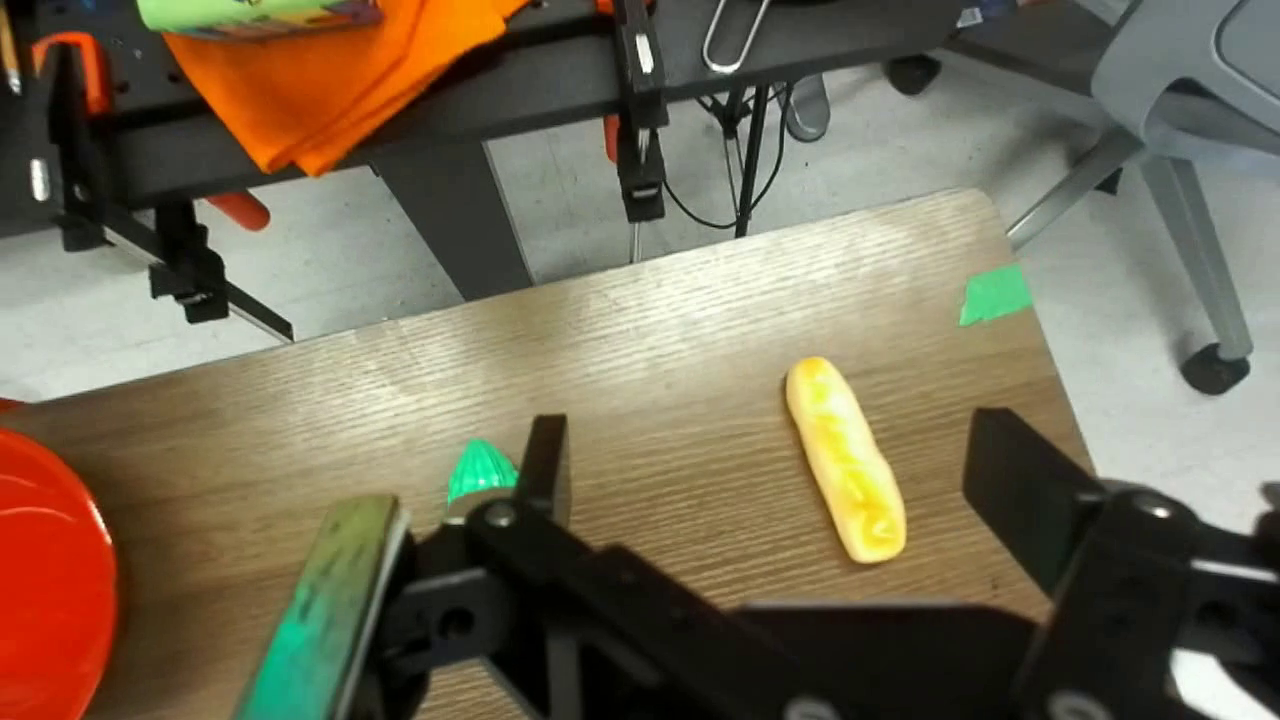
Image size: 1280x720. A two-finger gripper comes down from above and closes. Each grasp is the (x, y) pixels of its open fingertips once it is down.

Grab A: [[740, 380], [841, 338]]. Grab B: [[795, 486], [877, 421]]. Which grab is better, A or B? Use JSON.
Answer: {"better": "B", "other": "slips"}

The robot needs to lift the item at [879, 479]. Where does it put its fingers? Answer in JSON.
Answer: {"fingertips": [[789, 476], [889, 438]]}

